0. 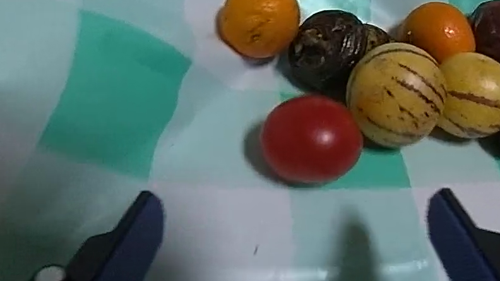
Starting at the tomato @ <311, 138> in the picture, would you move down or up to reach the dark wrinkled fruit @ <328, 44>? up
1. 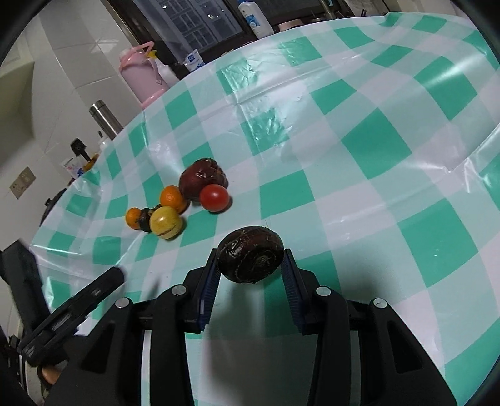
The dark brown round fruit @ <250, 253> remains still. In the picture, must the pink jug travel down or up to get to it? down
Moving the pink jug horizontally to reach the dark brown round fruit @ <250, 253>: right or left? right
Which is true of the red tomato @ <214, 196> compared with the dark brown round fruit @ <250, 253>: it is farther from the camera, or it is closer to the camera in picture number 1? farther
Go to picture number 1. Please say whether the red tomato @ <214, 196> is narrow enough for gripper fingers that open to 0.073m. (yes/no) Yes
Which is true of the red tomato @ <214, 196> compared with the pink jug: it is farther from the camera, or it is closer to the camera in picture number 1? closer
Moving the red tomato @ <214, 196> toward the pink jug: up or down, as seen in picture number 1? up
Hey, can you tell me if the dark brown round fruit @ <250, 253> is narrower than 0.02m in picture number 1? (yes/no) No
